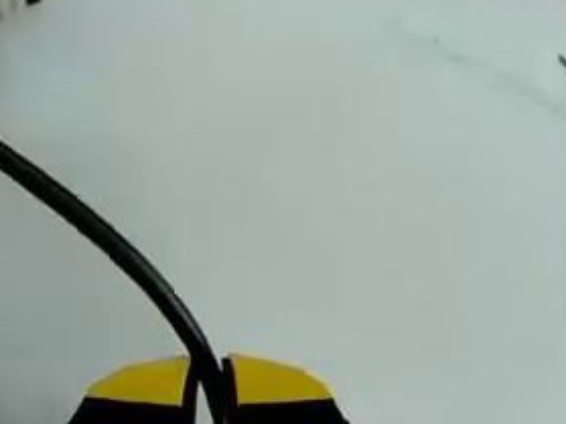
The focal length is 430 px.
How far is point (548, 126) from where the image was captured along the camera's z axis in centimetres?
42.1

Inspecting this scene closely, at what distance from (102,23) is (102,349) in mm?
412

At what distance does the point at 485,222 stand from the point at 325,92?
19.6cm

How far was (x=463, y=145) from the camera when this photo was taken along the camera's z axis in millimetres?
381

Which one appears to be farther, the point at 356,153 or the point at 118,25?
the point at 118,25

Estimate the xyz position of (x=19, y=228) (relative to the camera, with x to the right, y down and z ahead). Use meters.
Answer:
(-0.189, 0.017, 0.270)

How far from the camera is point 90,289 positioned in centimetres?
25.2

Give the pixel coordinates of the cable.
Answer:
[84, 224]

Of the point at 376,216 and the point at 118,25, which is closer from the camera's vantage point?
the point at 376,216

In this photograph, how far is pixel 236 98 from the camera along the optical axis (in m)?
0.39

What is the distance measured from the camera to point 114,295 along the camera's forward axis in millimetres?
252

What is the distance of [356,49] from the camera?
1.544ft

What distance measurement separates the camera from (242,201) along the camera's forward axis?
0.31 metres

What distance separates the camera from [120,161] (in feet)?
1.06

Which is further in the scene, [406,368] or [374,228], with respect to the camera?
[374,228]

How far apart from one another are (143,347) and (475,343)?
210 mm

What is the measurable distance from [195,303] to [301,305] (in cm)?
6.5

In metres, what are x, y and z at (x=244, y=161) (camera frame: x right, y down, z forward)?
(-0.030, -0.040, 0.339)
